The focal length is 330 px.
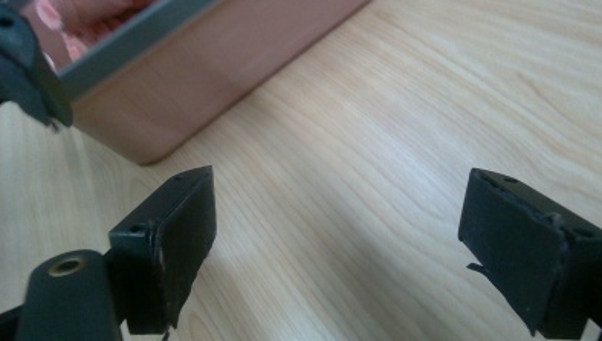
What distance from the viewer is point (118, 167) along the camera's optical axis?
25.7cm

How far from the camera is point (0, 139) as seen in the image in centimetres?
33.2

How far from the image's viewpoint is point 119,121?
204 millimetres

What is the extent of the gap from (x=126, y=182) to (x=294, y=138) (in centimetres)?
13.1

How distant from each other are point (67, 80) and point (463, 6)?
0.250 meters

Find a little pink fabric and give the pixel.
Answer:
(97, 8)

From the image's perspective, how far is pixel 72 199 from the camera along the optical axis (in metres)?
0.254

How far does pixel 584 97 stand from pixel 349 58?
139mm

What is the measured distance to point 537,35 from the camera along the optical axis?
0.649 feet

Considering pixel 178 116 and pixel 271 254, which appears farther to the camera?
pixel 178 116

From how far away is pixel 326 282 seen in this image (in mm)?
163

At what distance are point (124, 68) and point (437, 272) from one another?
7.53 inches

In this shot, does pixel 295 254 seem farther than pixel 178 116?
No

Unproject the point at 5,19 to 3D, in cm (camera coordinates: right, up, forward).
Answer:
(-6.6, 3.4, 7.5)

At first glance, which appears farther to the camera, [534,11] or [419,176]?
[534,11]

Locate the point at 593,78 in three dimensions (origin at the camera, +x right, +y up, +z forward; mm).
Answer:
(155, 49, 173)

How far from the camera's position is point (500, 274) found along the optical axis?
2.93 inches

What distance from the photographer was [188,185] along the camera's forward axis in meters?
0.076
